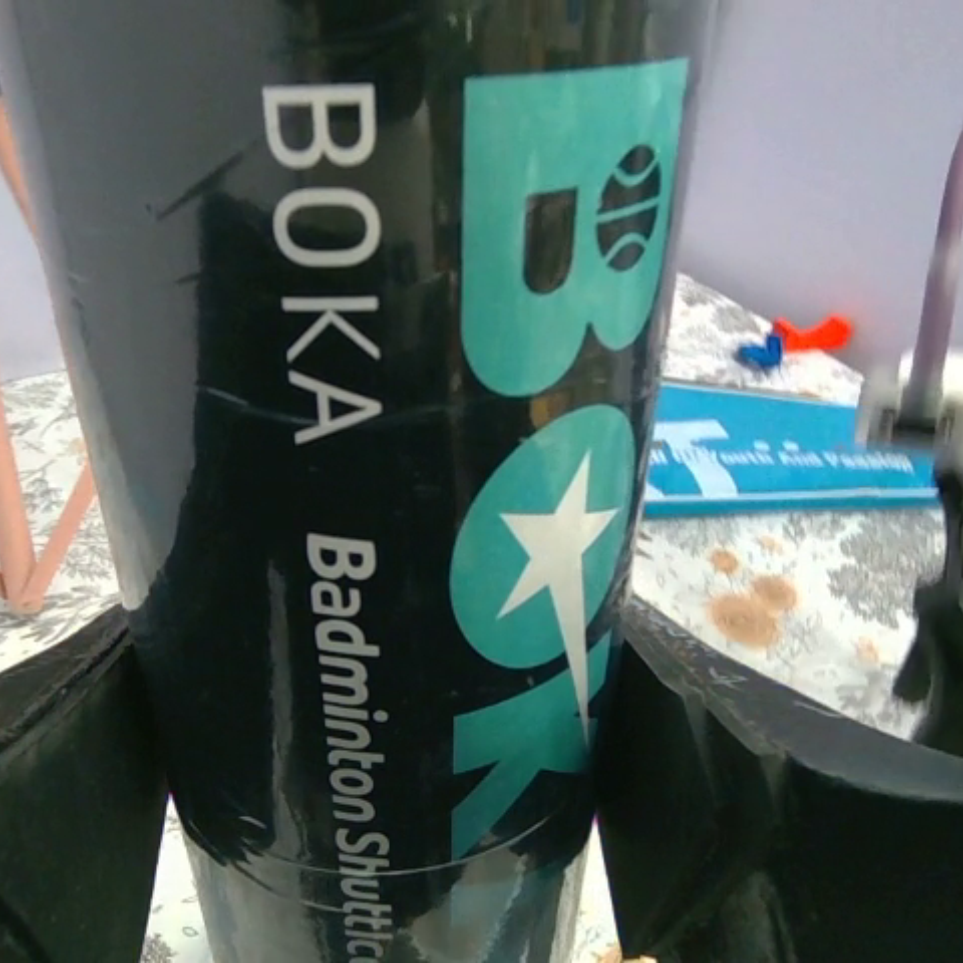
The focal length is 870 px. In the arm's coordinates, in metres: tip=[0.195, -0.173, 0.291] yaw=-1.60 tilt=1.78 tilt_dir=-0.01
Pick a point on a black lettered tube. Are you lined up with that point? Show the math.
Black lettered tube: pixel (354, 185)
Going straight down, the gripper lands: below the picture
Gap right in the picture ≈ -0.010 m
Gap up in the picture ≈ -0.043 m (measured in the arm's xy plane; from this camera angle, the point appears above the landing spot)
Picture right, in the arm's axes = (cos(yaw), sin(yaw)) = (cos(-1.60), sin(-1.60)) = (-0.029, -1.000)
Picture up, in the arm's axes = (-sin(yaw), cos(yaw)) = (1.000, -0.029)
Move = gap right * picture right + gap up * picture up = -0.010 * (-0.029, -1.000) + (-0.043) * (1.000, -0.029) = (-0.043, 0.011) m
New position = tip + move = (0.195, -0.173) + (-0.043, 0.011) = (0.152, -0.162) m
Length of the move = sqrt((-0.043)^2 + 0.011^2) = 0.044 m
Lined up (within 0.02 m)? 0.044 >= 0.02, so no
